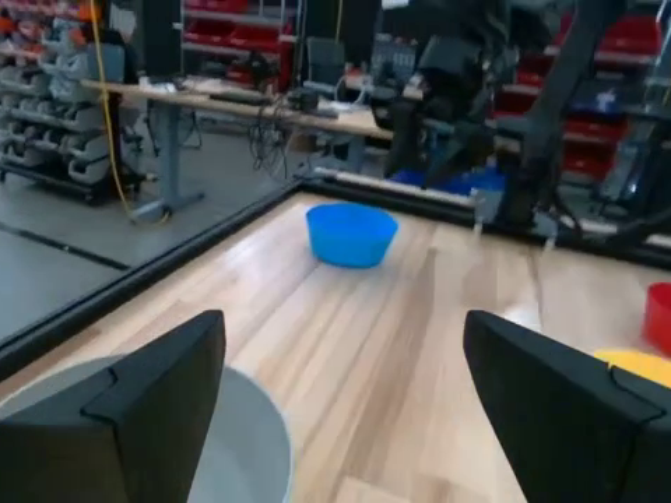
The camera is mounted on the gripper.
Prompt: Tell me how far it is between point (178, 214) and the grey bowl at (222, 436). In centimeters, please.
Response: 283.1 cm

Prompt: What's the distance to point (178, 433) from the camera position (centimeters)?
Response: 7.7 cm

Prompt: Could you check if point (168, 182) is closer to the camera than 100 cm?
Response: no

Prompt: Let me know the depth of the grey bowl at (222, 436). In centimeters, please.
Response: 28.1 cm

